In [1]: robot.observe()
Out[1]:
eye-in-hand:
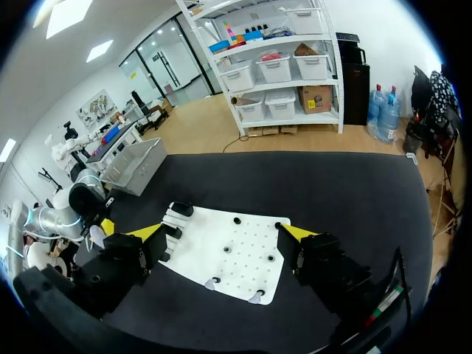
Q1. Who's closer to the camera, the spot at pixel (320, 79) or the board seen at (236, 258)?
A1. Of the spot at pixel (320, 79) and the board seen at (236, 258), the lower depth value goes to the board seen at (236, 258).

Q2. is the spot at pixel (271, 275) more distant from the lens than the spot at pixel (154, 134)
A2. no

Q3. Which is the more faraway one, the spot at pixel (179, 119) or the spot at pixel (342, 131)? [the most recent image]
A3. From the camera's viewpoint, the farther of the spot at pixel (179, 119) and the spot at pixel (342, 131) is the spot at pixel (179, 119).

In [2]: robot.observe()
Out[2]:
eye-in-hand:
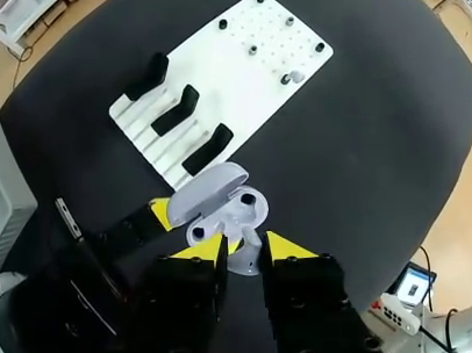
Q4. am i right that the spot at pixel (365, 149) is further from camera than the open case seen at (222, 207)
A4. yes

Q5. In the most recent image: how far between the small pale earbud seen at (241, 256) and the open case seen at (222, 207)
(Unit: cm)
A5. The Euclidean distance from the small pale earbud seen at (241, 256) to the open case seen at (222, 207) measures 2.6 cm.

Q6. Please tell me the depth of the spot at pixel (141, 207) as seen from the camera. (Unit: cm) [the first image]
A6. The depth of the spot at pixel (141, 207) is 44.7 cm.

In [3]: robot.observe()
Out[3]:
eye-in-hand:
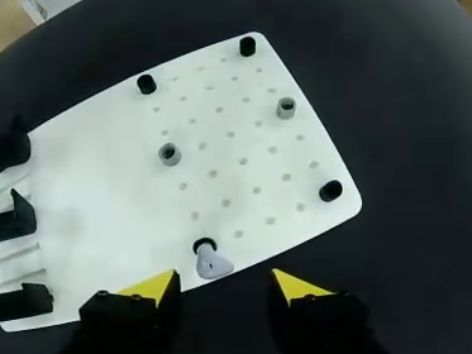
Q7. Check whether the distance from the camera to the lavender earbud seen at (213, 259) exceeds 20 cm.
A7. no

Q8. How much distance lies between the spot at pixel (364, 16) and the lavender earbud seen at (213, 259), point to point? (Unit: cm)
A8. The spot at pixel (364, 16) and the lavender earbud seen at (213, 259) sit about 25.5 cm from each other.

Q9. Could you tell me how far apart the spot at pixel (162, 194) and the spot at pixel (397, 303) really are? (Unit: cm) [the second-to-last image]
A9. The vector from the spot at pixel (162, 194) to the spot at pixel (397, 303) has a length of 52.5 cm.

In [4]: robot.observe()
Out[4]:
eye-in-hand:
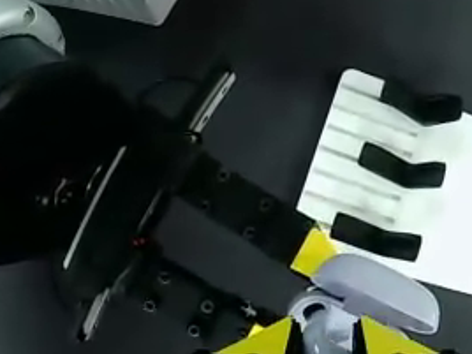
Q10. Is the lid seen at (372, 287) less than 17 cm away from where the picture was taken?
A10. yes

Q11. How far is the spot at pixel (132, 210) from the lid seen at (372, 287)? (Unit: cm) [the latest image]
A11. The vector from the spot at pixel (132, 210) to the lid seen at (372, 287) has a length of 9.3 cm.

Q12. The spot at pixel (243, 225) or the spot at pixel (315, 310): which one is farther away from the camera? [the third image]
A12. Comparing how far the spot at pixel (243, 225) and the spot at pixel (315, 310) are from the camera, the farther is the spot at pixel (243, 225).

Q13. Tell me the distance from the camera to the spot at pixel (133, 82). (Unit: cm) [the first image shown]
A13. Seen from the camera, the spot at pixel (133, 82) lies at a depth of 365.8 cm.

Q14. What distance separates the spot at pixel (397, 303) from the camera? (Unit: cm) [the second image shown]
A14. The z-distance from the camera to the spot at pixel (397, 303) is 40.5 cm.

